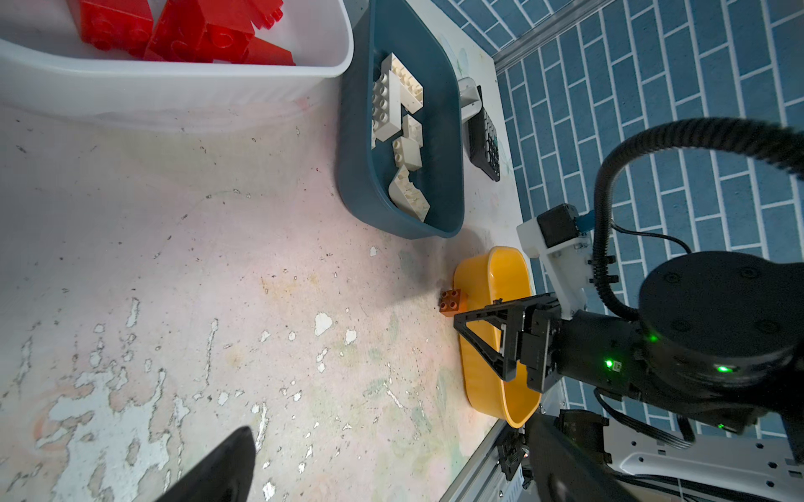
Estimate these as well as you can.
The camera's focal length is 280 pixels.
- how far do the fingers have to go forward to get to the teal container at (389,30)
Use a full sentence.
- In the pointing direction, the distance still to close between the jaws and the teal container at (389,30) is 36.8 centimeters.
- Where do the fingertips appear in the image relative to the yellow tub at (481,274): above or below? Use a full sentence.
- In the image, the fingertips are below the yellow tub at (481,274).
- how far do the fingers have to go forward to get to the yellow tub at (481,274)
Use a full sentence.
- The along-axis distance from the fingertips to the yellow tub at (481,274) works out to 29.1 centimeters.
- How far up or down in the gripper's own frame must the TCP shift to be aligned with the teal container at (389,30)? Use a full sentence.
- For the arm to point straight at the teal container at (389,30), its up/down shift in gripper coordinates is 18.1 centimeters up.
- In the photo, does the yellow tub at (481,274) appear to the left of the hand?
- no
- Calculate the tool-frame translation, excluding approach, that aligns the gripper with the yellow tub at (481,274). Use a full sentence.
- The sideways and vertical offset from the gripper's axis to the yellow tub at (481,274) is 13.0 centimeters right and 9.3 centimeters down.
